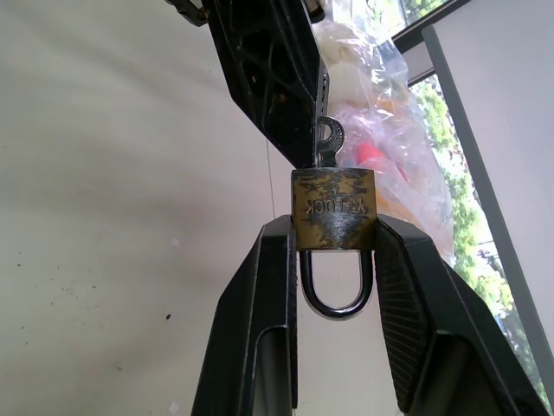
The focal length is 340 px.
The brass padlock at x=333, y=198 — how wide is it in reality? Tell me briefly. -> I'd say 0.025 meters.
